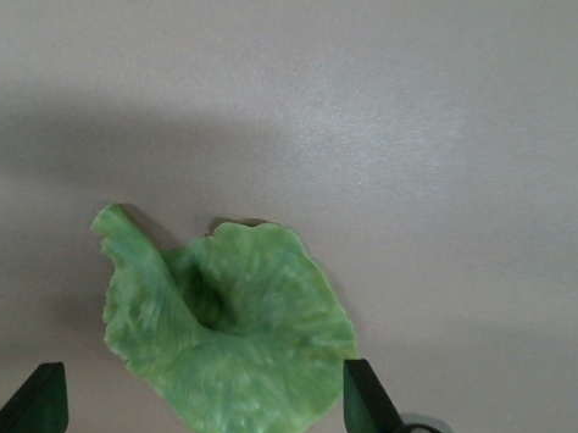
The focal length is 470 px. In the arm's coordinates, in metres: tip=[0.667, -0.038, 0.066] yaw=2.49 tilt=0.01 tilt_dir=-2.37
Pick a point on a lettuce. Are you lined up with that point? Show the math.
Lettuce: pixel (228, 340)
Where the gripper would land: (212, 308)
Offset right in the image ≈ 0.007 m
Offset up in the image ≈ -0.016 m
Image right, in the arm's axes = (cos(yaw), sin(yaw)) = (cos(2.49), sin(2.49)) = (-0.795, 0.606)
Image up, in the arm's axes = (-sin(yaw), cos(yaw)) = (-0.606, -0.795)
Move = offset right × image right + offset up × image up = 0.007 × (-0.795, 0.606) + (-0.016) × (-0.606, -0.795) = (0.004, 0.017) m
Goal = tip + move = (0.667, -0.038) + (0.004, 0.017) = (0.671, -0.021) m
Length of the move = √(0.004² + 0.017²) = 0.017 m
Lined up (within 0.02 m)? 0.017 < 0.02, so yes
